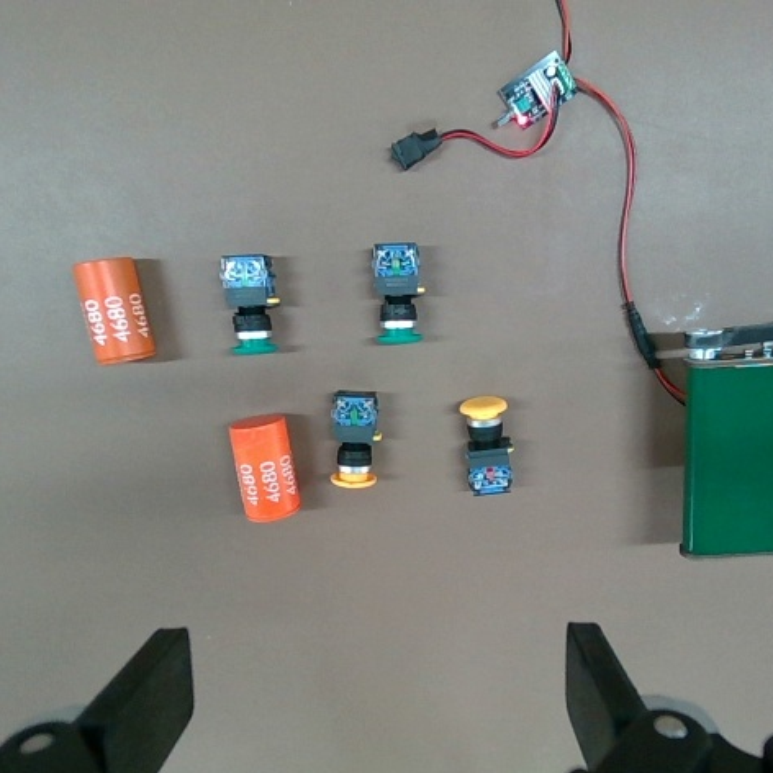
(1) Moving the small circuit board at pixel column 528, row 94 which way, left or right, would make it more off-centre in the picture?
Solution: Right
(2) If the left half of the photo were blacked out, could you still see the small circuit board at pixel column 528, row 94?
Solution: Yes
